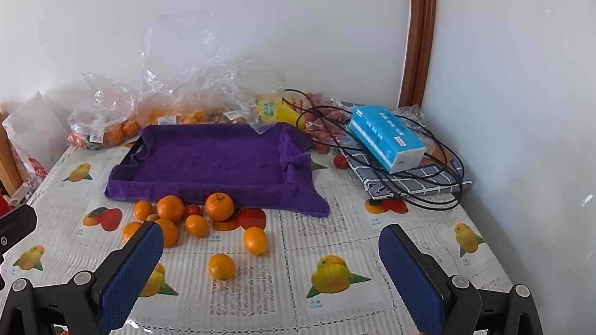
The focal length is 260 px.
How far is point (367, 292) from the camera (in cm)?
27.4
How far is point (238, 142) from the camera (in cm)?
55.9
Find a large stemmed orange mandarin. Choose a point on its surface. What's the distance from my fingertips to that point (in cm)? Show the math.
Where the fingertips would meet: pixel (273, 222), depth ≈ 12.9 cm
Large stemmed orange mandarin: pixel (220, 207), depth ≈ 36.7 cm
Ahead = object depth − fingertip depth = 36.7 − 12.9 = 23.8 cm
Right of the fingertips ≈ -7.5 cm
Down from the fingertips ≈ 4.6 cm
Straight-line distance = √(ahead² + right² + down²) = √(23.8² + (-7.5)² + 4.6²) = 25.4 cm
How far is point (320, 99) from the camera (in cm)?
63.7
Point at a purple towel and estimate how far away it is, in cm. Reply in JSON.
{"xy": [187, 161], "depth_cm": 50.2}
